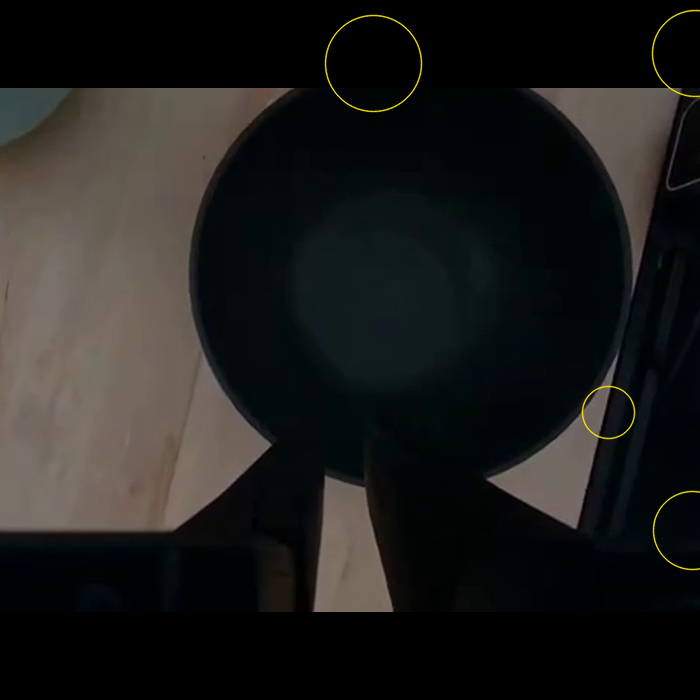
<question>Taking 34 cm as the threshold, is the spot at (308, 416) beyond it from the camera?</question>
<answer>No</answer>
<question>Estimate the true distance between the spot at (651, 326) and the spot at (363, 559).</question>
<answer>18.8 cm</answer>
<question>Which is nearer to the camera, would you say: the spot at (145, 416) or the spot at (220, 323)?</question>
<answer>The spot at (220, 323)</answer>
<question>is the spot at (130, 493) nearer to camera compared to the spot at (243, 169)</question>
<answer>No</answer>
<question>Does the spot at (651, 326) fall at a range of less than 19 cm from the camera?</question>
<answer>No</answer>
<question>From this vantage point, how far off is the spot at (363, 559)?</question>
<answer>25.2 cm</answer>
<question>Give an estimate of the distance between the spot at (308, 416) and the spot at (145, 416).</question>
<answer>9.8 cm</answer>
